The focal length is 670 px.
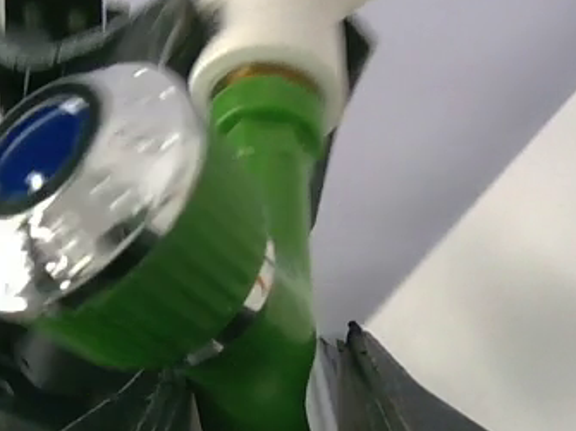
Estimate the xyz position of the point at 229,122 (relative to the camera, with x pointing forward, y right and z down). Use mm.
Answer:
(153, -13, -21)

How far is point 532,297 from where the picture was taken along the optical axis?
0.471 m

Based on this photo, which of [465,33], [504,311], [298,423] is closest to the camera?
[298,423]

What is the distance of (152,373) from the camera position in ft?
0.355

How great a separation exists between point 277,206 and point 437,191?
0.592 meters

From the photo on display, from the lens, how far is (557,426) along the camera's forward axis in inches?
14.89

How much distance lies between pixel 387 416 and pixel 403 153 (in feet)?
2.015

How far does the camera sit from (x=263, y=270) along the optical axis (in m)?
0.112

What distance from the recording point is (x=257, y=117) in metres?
0.153

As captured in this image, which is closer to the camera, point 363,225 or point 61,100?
point 61,100

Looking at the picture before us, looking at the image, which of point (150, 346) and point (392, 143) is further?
point (392, 143)

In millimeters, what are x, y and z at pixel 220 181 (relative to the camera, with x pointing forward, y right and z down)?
(101, -10, -5)

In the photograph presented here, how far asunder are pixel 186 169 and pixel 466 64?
614 millimetres

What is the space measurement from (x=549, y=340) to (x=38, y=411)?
1.023 ft

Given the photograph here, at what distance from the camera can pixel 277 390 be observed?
0.375ft

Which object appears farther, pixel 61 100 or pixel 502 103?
pixel 502 103

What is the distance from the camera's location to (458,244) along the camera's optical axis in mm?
607

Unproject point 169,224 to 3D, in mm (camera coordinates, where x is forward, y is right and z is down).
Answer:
(93, -17, 1)

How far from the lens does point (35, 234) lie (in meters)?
0.098

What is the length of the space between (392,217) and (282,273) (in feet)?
1.978

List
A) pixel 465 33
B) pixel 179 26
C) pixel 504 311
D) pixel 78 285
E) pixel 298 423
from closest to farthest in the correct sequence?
1. pixel 78 285
2. pixel 298 423
3. pixel 179 26
4. pixel 504 311
5. pixel 465 33

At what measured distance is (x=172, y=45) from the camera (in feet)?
0.516

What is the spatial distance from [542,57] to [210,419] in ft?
2.098
